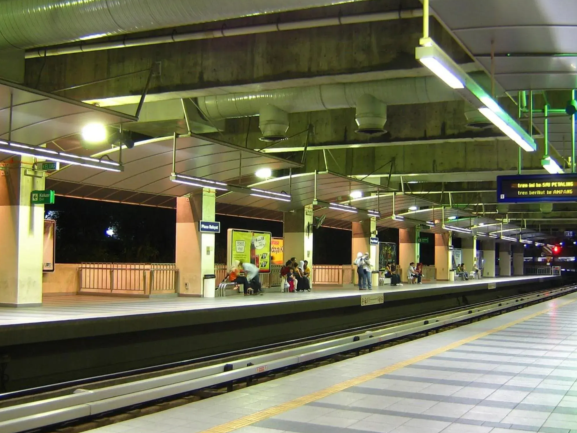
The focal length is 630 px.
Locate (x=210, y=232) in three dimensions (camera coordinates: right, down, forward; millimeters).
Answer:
(-2298, 476, 18380)

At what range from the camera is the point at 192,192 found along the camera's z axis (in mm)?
18219

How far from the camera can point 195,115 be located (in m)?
13.1

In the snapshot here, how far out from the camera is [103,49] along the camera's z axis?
36.5 feet

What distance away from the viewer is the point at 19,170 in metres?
13.3

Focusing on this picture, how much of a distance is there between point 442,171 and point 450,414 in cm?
1214

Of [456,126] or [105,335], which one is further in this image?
[456,126]

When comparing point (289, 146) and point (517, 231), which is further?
point (517, 231)

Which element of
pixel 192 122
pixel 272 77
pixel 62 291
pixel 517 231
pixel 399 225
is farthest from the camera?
pixel 517 231

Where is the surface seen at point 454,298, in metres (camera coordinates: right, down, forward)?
(7.63, 3.78, 28.95)

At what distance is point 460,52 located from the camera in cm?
874

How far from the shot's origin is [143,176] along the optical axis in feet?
52.6

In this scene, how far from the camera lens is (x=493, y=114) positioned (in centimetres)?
744

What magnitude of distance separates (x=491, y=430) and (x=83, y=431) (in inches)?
153

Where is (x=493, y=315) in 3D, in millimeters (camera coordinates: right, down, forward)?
(7608, 3678, 23328)

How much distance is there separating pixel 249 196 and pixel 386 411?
14422mm

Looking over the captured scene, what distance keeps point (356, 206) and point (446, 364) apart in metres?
17.5

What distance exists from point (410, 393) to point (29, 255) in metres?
9.40

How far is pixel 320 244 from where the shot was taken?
134ft

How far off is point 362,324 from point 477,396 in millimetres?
13511

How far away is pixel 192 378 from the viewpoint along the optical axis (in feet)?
31.0

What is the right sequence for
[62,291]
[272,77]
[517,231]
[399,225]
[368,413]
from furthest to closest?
[517,231] → [399,225] → [62,291] → [272,77] → [368,413]
